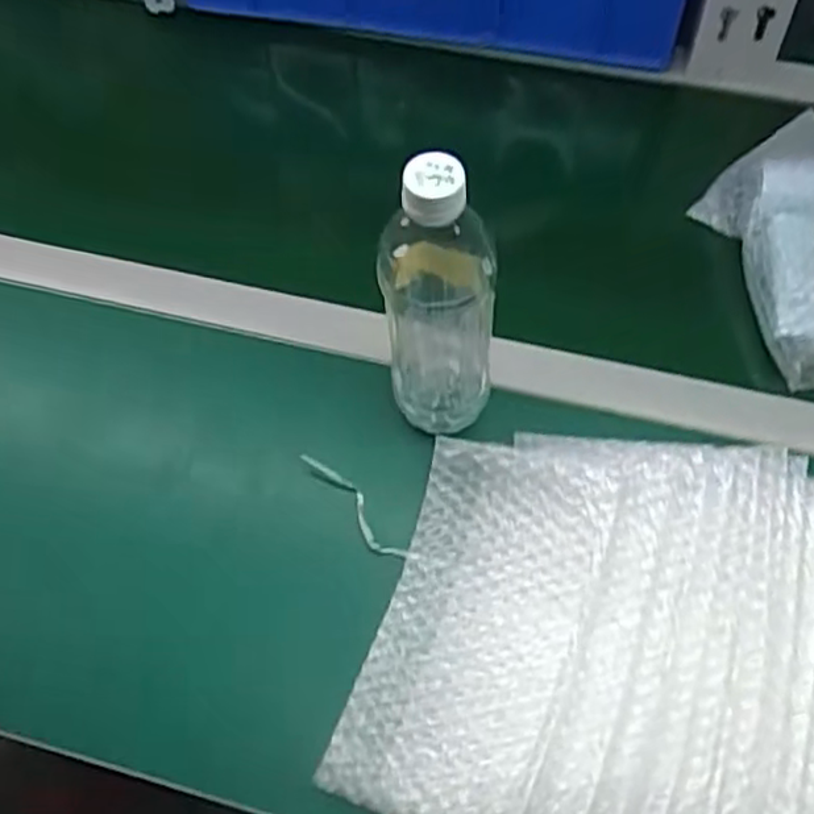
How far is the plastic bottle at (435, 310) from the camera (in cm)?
50.0
